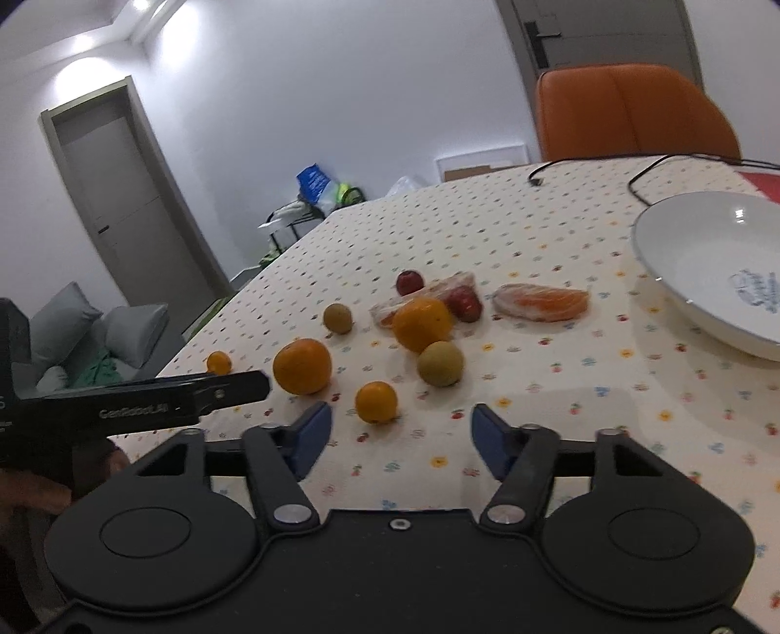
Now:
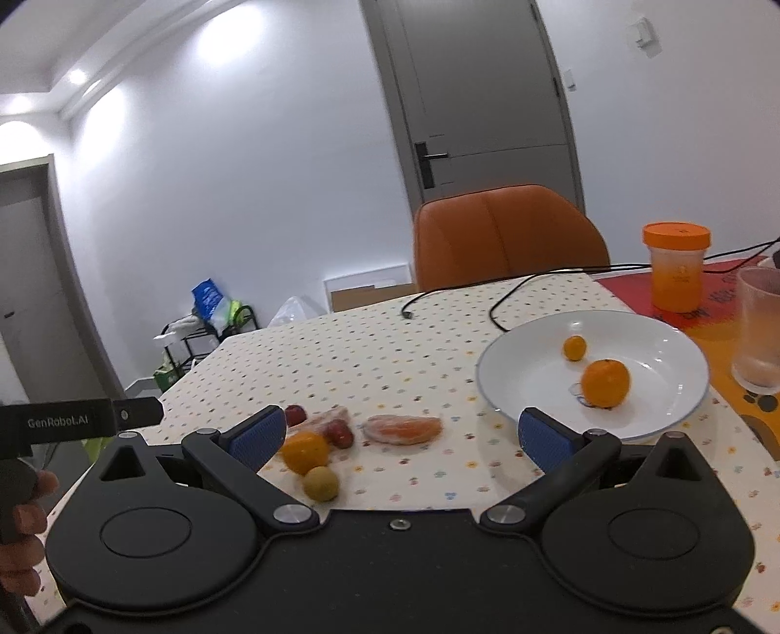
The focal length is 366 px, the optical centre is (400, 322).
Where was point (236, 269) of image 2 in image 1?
[342, 152]
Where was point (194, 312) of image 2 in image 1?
[299, 198]
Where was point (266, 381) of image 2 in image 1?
[377, 249]
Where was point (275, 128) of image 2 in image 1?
[369, 12]
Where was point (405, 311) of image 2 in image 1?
[533, 178]
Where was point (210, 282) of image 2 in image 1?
[315, 166]
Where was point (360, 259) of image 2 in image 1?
[473, 137]
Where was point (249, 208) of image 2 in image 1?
[351, 92]
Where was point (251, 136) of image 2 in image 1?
[345, 22]
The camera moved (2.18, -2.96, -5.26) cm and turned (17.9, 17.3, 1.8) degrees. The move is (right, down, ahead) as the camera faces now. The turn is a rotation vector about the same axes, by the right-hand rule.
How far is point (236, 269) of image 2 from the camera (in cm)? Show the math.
Same point in image 1: (342, 152)
Lens distortion: too large to triangulate
Estimated depth ≈ 189.0 cm
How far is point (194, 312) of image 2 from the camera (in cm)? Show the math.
Same point in image 1: (299, 198)
Lens distortion: too large to triangulate
Estimated depth ≈ 190.4 cm
